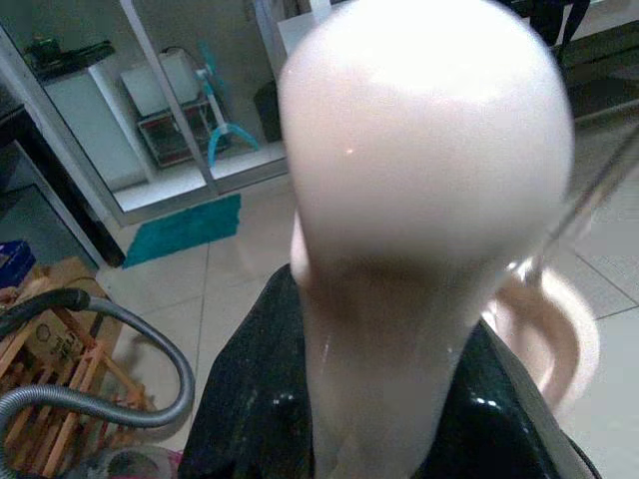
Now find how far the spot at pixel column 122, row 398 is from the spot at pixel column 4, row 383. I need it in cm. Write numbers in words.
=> Twenty-nine centimetres
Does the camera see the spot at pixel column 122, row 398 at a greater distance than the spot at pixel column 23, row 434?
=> Yep
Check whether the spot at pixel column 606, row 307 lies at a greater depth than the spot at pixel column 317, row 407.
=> Yep
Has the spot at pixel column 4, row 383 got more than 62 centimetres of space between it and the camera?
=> Yep
